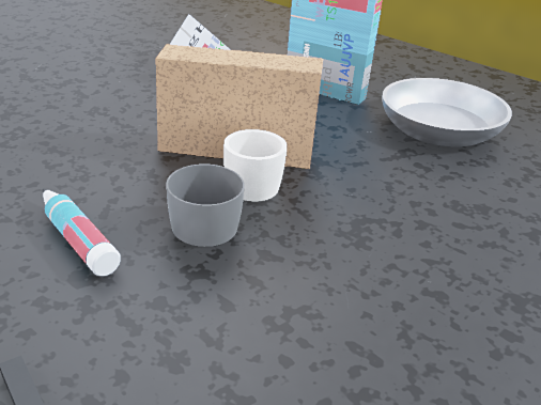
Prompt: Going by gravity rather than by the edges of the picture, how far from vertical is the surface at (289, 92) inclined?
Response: ~0 deg.

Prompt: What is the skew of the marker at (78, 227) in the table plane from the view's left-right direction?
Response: ~50 deg.

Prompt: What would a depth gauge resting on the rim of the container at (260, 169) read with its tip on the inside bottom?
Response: ~32 mm.

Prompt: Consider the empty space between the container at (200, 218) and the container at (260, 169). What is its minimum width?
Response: ~14 mm.

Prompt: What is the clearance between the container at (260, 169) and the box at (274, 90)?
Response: ~13 mm.

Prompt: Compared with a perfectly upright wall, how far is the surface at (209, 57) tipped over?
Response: ~89 deg.

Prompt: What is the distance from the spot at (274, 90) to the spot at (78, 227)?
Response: ~168 mm.

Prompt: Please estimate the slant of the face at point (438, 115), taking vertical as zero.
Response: ~90 deg.

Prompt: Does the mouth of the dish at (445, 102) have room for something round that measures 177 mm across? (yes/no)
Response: No.

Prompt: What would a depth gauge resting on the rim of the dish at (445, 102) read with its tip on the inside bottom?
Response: ~19 mm.

